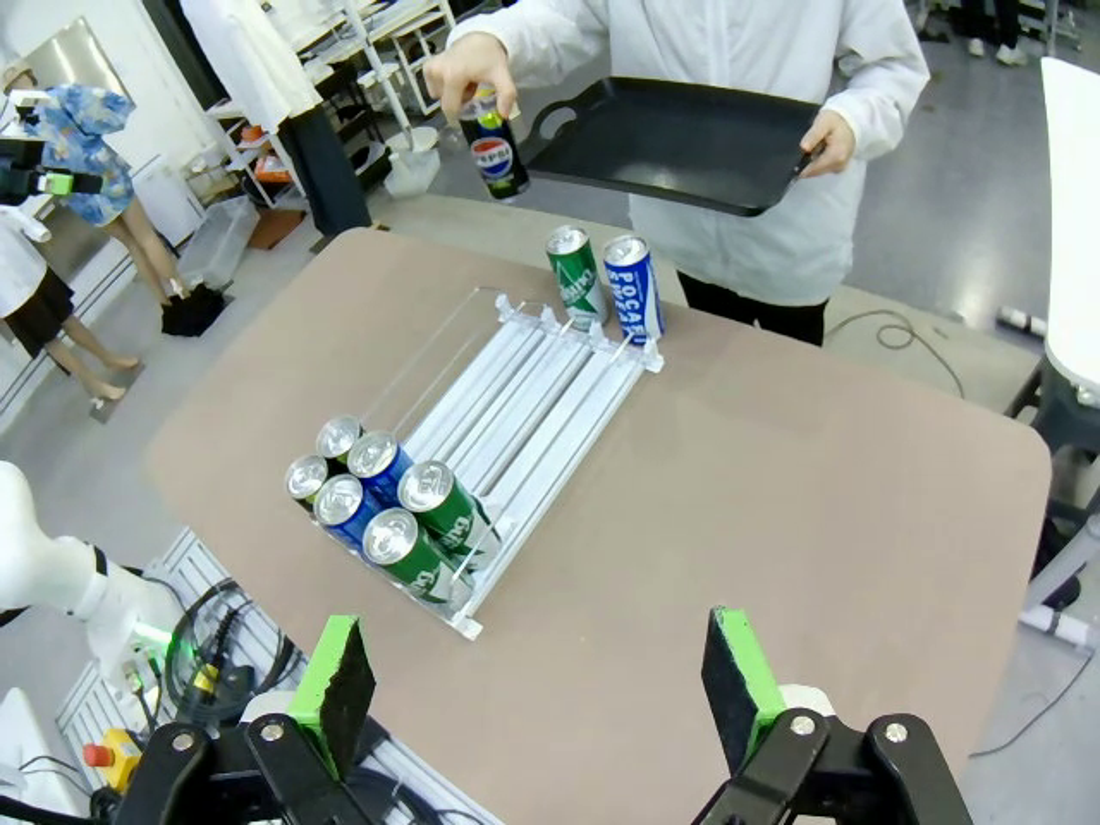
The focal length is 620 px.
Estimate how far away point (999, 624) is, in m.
0.443
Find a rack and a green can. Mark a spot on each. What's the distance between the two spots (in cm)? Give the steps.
Rack: at (509, 394), depth ≈ 74.5 cm
Green can: at (430, 490), depth ≈ 52.2 cm
Offset in the image plane ≈ 10.8 cm
Depth offset = 74.5 - 52.2 = 22.3 cm
Straight-line distance = √(offset in the image plane² + depth offset²) = √(10.8² + 22.3²) = 24.8 cm
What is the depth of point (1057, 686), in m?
1.027
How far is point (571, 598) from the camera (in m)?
0.583
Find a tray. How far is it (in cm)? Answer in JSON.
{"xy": [708, 146], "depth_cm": 63.0}
